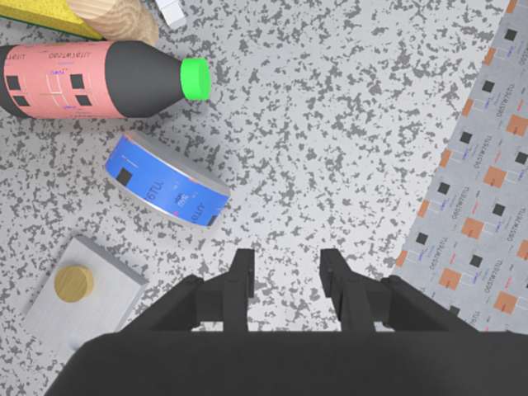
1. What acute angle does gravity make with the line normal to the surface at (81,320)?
0 deg
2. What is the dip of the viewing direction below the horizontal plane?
82 deg
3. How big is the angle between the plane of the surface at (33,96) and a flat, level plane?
42 deg
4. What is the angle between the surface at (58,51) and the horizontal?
28 deg
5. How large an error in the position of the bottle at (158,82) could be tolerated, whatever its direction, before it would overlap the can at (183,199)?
1.7 centimetres
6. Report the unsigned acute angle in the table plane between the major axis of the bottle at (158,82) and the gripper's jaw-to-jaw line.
2 deg
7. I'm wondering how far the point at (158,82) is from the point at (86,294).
17.7 centimetres
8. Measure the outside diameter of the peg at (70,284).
3.0 centimetres
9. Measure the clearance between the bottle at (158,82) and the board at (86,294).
9.8 centimetres
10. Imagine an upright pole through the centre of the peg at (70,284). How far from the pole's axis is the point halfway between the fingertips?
18.5 centimetres
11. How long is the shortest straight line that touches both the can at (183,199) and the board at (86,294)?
7.2 centimetres
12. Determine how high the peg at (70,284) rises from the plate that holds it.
0.8 centimetres
